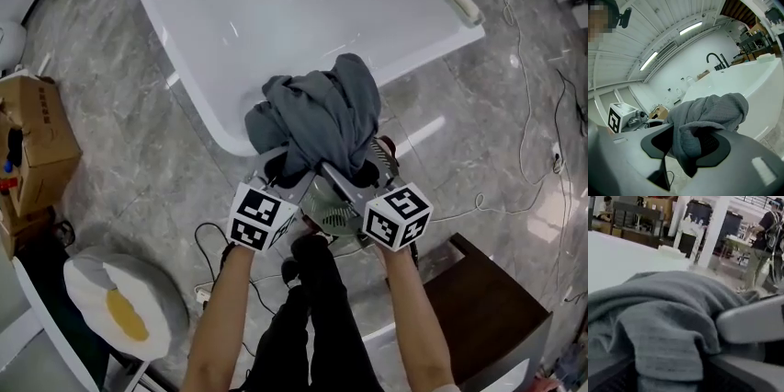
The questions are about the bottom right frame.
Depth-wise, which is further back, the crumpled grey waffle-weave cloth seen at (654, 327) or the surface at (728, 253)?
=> The surface at (728, 253)
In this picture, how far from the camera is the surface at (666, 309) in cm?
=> Around 9.8 cm
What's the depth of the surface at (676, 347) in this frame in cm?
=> Around 8.9 cm
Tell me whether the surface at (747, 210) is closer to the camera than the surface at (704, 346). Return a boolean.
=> False
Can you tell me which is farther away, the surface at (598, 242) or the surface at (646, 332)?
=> The surface at (598, 242)
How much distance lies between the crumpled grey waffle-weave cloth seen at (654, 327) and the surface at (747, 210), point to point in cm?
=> Around 831.1 cm
